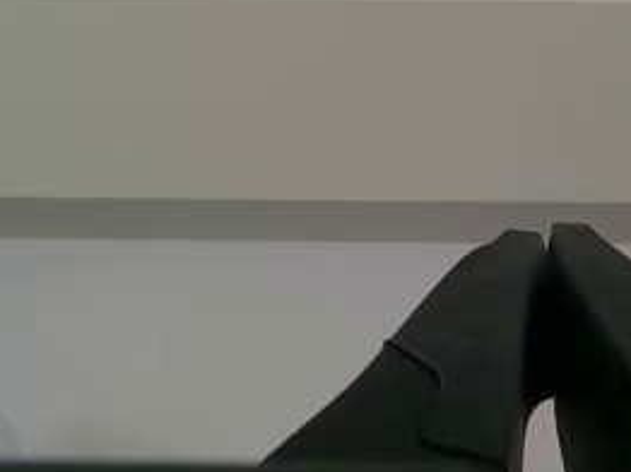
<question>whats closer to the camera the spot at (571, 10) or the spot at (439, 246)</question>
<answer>The spot at (571, 10)</answer>
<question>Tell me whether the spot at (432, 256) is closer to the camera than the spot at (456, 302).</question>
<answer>No</answer>
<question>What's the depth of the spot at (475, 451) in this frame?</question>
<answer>5.9 centimetres</answer>
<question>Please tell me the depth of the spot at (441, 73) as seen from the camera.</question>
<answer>43.2 centimetres</answer>
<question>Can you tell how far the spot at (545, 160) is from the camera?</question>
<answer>44.7 centimetres</answer>
